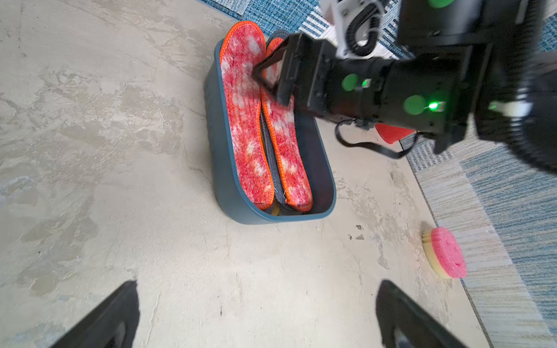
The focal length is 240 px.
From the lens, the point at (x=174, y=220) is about 0.250 metres away.
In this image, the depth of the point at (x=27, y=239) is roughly 0.174 metres.
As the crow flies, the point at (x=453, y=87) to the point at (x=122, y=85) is 0.323 metres.
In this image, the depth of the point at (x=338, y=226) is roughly 0.418 metres.
